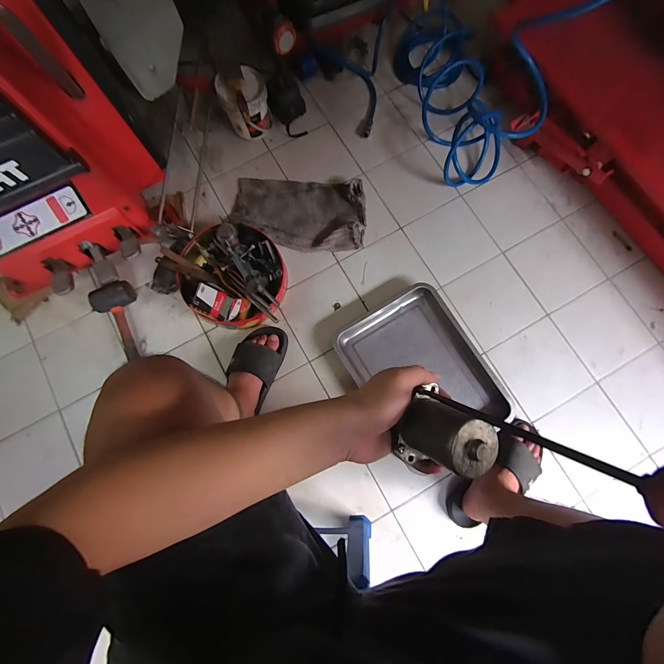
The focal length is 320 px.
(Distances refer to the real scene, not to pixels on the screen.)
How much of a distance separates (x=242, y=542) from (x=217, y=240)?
707 millimetres

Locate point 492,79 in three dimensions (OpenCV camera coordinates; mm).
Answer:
(474, -744, 951)

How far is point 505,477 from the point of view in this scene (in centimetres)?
67.1

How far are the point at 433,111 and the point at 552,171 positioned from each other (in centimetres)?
37.4

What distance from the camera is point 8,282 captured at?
2.727 feet

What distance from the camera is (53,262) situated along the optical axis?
78.0 centimetres

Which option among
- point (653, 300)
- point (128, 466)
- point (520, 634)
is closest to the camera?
point (128, 466)

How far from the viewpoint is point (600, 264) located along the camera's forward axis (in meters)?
0.856

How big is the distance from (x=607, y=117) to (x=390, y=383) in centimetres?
99.5

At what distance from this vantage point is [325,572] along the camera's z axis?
0.419 meters

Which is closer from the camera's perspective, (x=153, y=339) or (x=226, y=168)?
(x=153, y=339)

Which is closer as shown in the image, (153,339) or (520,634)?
(520,634)

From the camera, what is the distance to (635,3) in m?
0.785

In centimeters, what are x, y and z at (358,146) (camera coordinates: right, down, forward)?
(7.7, -53.2, 92.5)

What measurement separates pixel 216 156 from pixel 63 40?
0.412 metres

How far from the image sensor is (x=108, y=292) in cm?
80.0

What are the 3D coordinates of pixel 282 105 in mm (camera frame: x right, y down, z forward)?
(-137, -627, 892)

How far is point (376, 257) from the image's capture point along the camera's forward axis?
2.808 feet

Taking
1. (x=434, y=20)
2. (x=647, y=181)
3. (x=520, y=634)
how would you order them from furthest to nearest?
(x=434, y=20), (x=647, y=181), (x=520, y=634)

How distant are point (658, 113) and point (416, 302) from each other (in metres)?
0.710

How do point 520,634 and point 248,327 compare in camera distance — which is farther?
point 248,327

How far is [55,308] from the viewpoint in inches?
32.09

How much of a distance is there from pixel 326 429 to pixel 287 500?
0.870ft
